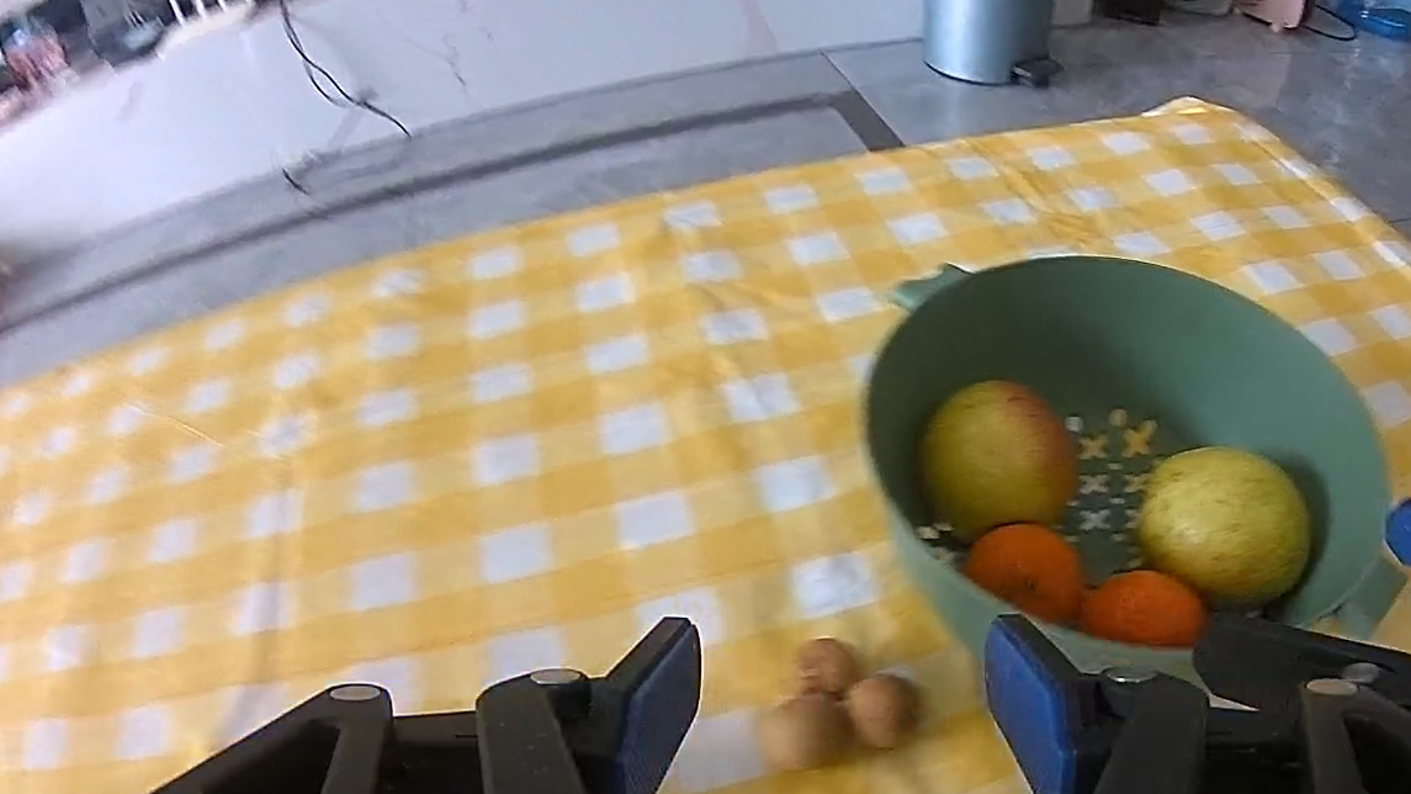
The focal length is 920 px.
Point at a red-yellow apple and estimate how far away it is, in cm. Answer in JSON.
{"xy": [998, 456], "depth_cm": 34.1}
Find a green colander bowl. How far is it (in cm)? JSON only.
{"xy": [1208, 345], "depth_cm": 38.1}
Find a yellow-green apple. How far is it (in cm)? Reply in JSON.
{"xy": [1226, 527], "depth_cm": 31.1}
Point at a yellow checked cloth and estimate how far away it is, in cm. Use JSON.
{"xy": [345, 456], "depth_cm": 41.6}
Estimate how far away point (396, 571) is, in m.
0.367
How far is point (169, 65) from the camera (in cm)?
125.7
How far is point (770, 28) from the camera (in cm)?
166.6
